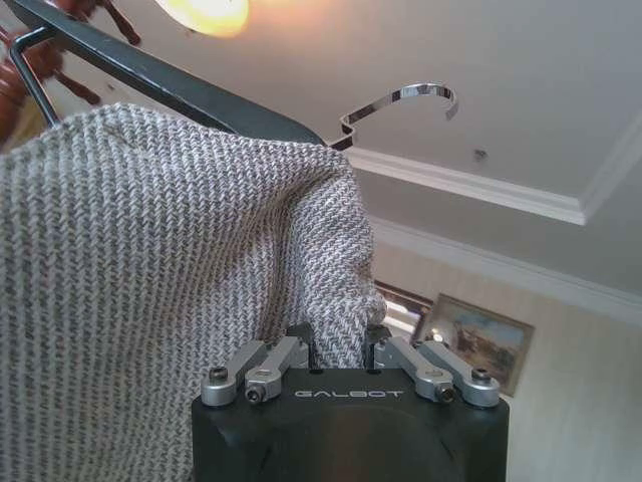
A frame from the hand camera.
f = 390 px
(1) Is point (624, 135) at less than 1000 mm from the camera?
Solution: no
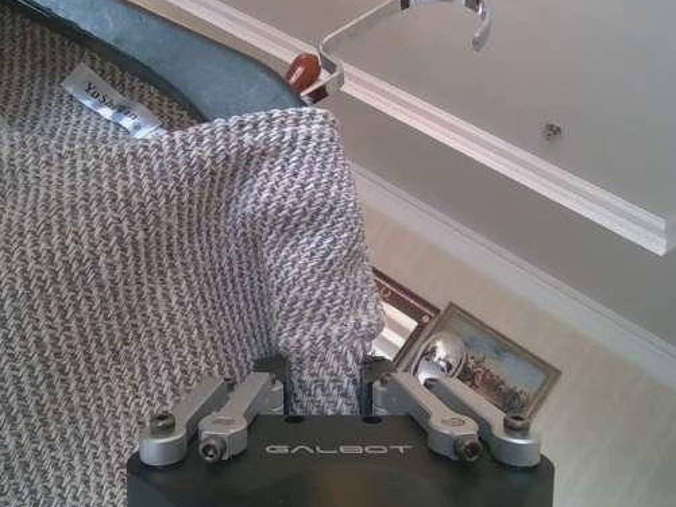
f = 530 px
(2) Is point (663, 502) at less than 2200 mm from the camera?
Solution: no
